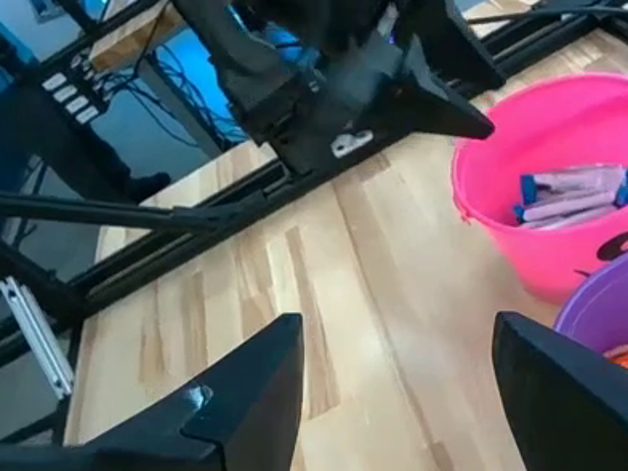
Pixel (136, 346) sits 61.9 cm from the camera.
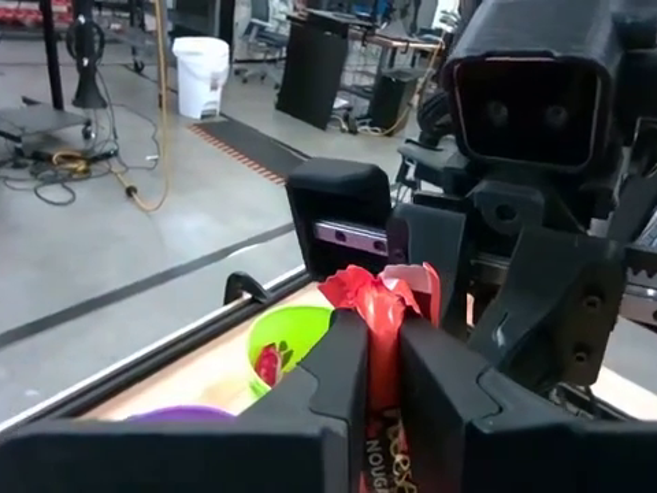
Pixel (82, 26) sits 293.8 cm from the camera.
